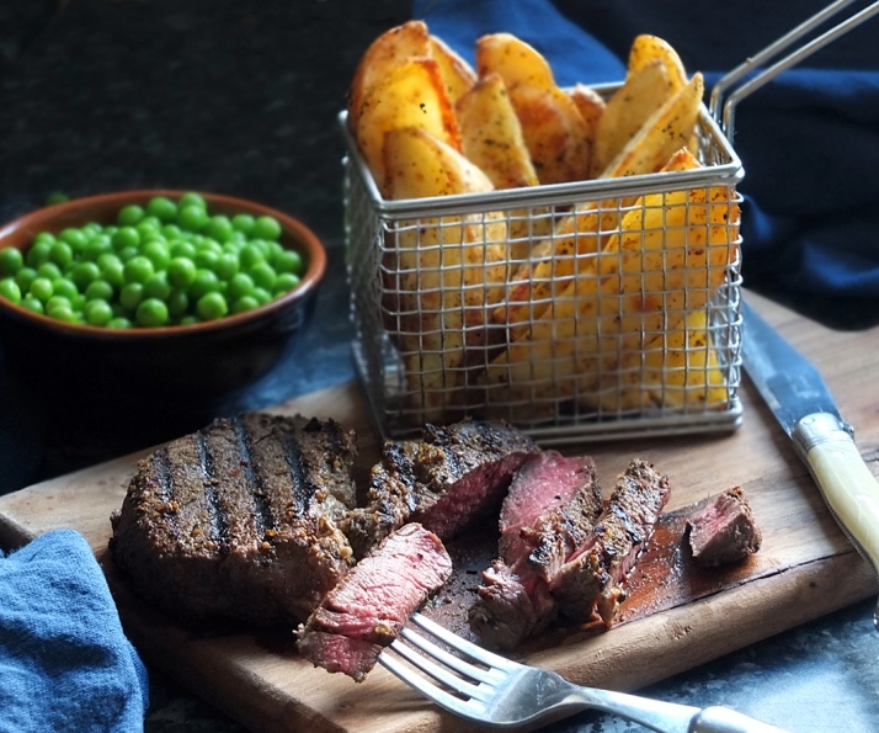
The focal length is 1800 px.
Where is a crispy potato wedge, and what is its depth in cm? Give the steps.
Location: (438, 270)
Endpoints: (431, 134), (441, 418)
Size in the image = √((441 - 431)² + (418 - 134)²) = 284 px
True size ≈ 8.8 cm
Depth = focal length · true size / size in the image = 1800 · 8.8 / 284 = 55.8 cm
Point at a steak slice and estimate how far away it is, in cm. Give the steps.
Location: (240, 520)
Endpoints: (120, 567), (349, 476)
Size in the image = √((349 - 120)² + (567 - 476)²) = 246 px
True size ≈ 6.8 cm
Depth = focal length · true size / size in the image = 1800 · 6.8 / 246 = 49.8 cm
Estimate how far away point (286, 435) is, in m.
0.53
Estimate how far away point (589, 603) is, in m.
0.48
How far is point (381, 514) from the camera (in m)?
0.50
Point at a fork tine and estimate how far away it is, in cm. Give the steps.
Location: (462, 643)
Endpoints: (410, 617), (513, 668)
Size in the image = √((513 - 410)² + (668 - 617)²) = 115 px
True size ≈ 3.0 cm
Depth = focal length · true size / size in the image = 1800 · 3.0 / 115 = 47.0 cm
